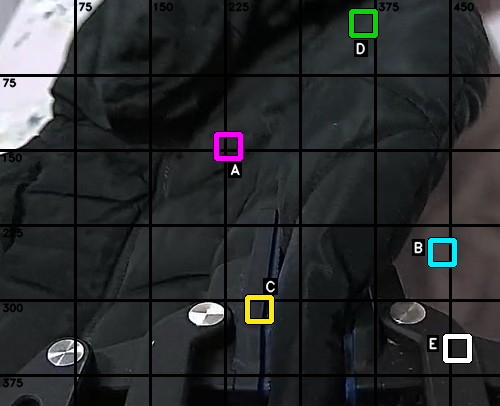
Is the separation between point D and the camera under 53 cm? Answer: yes
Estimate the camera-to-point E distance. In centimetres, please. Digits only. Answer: 7.0
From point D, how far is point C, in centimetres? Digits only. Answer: 24.0
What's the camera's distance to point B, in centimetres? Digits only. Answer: 23.7
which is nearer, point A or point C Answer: point C
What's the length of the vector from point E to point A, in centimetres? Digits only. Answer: 25.1
